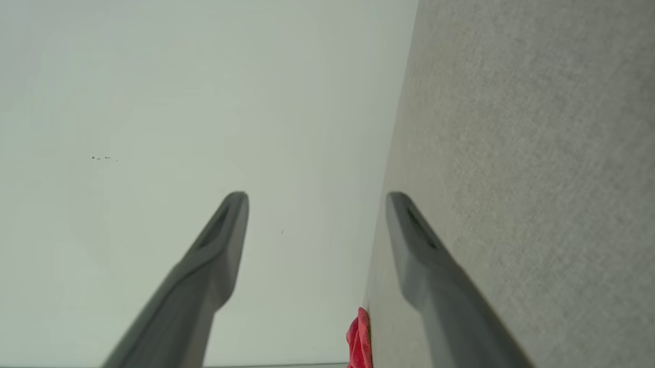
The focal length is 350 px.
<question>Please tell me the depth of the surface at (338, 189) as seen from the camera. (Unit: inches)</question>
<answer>29.2 in</answer>
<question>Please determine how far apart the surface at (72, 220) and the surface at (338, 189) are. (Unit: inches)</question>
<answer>23.8 in</answer>
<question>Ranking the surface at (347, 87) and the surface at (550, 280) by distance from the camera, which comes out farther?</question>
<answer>the surface at (347, 87)</answer>
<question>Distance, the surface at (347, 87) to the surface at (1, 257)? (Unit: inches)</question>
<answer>36.9 in</answer>
